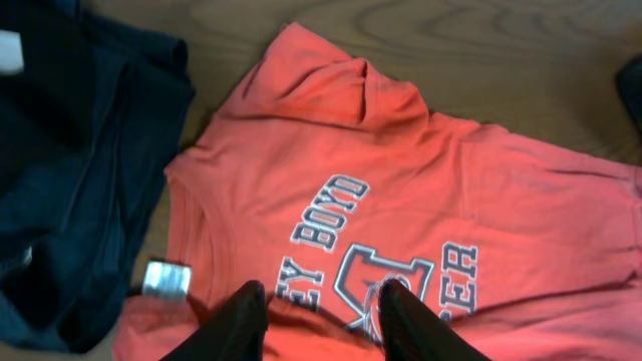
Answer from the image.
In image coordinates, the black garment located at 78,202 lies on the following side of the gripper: left.
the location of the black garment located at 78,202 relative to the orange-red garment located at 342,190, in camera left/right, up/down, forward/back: 7.3 inches left, 0.2 inches down and 5.4 inches back
